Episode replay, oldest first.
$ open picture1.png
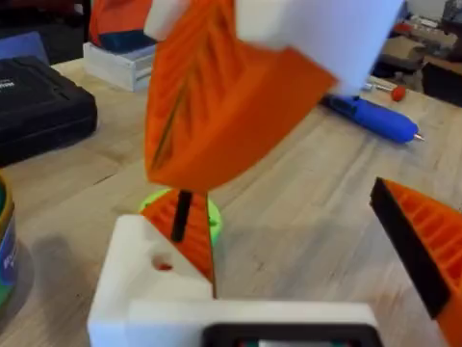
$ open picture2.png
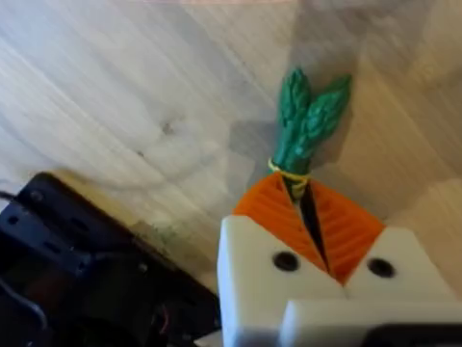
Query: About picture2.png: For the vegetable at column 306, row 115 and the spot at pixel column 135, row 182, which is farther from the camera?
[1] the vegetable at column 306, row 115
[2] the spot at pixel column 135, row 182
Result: 2
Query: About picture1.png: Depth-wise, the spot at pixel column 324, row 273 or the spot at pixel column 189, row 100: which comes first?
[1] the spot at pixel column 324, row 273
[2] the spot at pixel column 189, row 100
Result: 2
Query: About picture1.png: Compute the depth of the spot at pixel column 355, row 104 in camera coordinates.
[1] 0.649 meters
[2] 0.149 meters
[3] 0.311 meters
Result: 1
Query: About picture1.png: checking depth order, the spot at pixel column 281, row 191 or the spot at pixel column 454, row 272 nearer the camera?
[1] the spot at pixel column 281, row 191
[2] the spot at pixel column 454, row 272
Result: 2
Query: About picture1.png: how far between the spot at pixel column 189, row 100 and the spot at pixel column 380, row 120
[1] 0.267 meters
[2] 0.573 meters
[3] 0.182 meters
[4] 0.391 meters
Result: 2
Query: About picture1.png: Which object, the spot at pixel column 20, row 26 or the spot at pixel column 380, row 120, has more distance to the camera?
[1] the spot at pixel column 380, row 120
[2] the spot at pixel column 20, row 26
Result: 2
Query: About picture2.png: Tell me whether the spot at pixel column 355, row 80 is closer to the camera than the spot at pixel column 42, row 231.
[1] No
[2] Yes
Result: 2
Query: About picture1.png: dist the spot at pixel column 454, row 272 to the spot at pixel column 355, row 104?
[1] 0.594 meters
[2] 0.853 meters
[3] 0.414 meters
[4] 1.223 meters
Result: 1
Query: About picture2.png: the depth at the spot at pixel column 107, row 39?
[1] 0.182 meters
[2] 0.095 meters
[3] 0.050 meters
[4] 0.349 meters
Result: 1
